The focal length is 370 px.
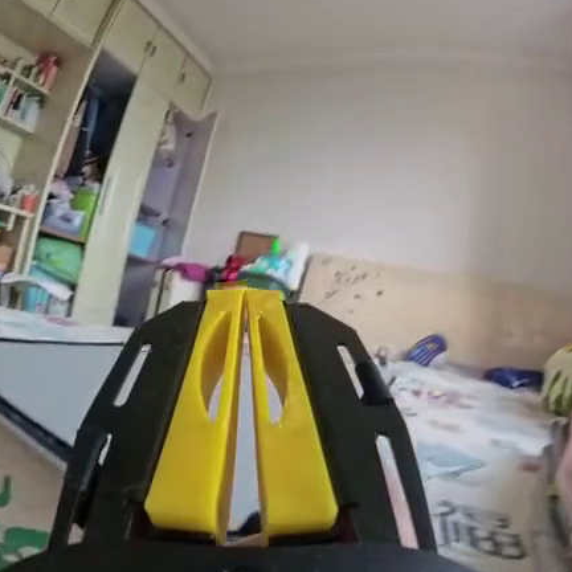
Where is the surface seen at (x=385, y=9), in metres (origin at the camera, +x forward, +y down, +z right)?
(3.399, -3.002, 1.155)

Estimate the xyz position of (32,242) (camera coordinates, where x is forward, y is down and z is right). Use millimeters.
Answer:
(3077, -442, -2442)

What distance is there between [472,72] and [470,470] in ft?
15.203

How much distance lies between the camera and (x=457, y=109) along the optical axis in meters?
3.697

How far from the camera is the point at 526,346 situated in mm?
3077

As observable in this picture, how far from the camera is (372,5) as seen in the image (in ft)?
11.128

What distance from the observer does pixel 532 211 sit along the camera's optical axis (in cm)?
326.0

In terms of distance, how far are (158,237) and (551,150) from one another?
15.618 feet

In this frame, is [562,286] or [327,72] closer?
[562,286]

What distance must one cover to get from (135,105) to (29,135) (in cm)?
127.5

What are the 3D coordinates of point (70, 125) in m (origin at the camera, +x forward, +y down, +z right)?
(3.259, -1.698, -2.188)

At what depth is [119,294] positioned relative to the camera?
427.5cm

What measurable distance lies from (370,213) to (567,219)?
2057 mm

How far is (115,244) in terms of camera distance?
3991 millimetres

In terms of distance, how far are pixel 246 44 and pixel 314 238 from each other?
280.7cm

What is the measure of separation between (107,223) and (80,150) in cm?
86.9

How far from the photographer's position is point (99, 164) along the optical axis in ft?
12.450

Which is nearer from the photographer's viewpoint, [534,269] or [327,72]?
[534,269]

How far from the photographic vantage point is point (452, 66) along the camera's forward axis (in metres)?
3.803

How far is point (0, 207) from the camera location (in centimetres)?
275.6
